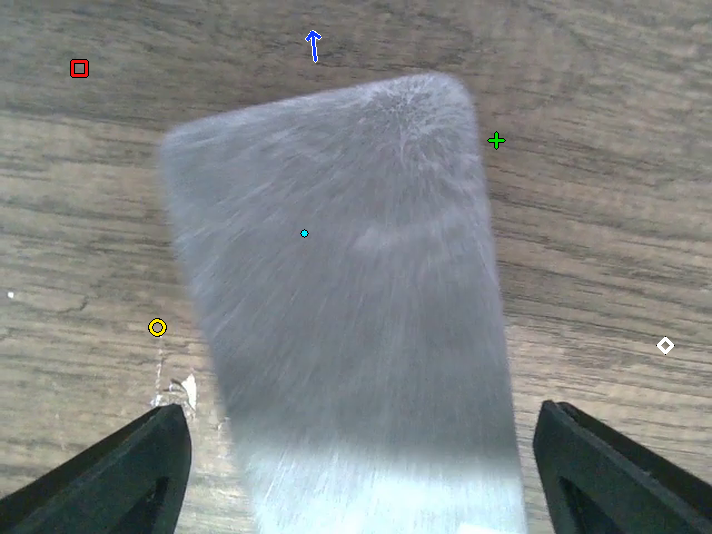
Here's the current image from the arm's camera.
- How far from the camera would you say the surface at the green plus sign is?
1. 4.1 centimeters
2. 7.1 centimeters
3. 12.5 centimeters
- 3
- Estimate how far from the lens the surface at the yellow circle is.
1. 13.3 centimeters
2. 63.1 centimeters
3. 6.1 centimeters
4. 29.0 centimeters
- 1
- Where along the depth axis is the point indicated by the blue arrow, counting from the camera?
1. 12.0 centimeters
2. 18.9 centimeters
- 1
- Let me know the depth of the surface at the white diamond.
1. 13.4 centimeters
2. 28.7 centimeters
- 1
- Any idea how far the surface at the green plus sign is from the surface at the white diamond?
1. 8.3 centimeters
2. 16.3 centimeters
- 1
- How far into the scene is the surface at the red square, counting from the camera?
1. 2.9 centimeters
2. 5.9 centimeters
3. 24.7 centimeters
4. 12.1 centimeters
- 4
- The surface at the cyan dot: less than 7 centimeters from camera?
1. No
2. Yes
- 1
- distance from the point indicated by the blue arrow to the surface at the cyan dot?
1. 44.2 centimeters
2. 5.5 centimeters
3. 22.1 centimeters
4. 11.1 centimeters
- 2
